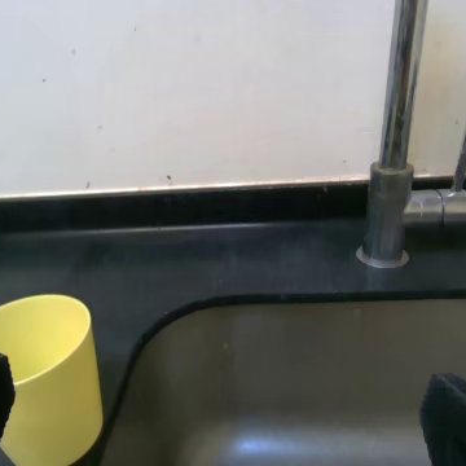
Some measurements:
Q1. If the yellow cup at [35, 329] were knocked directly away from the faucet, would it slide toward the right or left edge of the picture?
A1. Left

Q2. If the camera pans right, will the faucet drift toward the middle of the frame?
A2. Yes

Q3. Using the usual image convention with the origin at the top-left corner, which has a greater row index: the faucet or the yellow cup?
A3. The yellow cup

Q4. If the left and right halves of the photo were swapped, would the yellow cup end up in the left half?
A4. No

